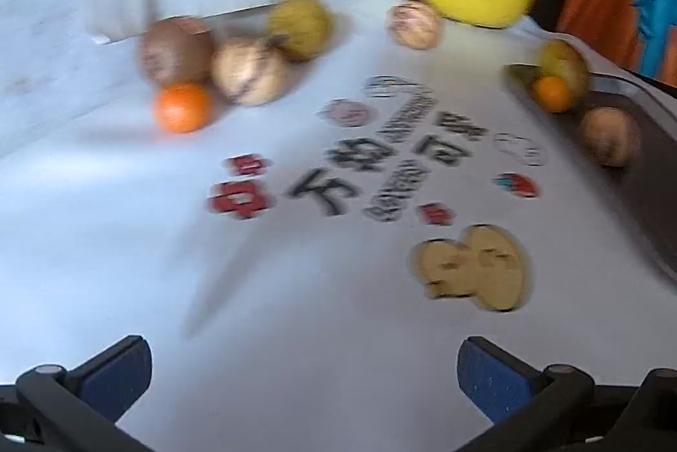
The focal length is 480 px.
Q1. Would a person facing the camera need to reach to their left to get the brown stickered kiwi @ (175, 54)?
A1. no

Q2. If the robot kept only the right half of the image, would the orange @ (183, 109) still be visible?
A2. no

Q3. Would lifting the brown stickered kiwi straight up in the picture leave it on the right side of the image?
A3. no

